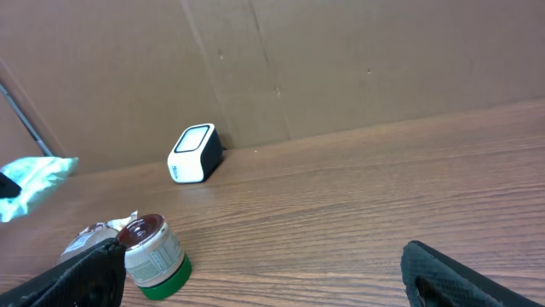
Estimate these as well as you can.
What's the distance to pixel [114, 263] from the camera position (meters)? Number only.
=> 0.089
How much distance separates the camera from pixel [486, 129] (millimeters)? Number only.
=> 455
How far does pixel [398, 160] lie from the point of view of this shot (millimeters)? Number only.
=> 449
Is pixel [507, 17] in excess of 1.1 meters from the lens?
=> No.
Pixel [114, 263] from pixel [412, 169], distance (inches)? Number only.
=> 16.7
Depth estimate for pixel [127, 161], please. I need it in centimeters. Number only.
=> 85.1
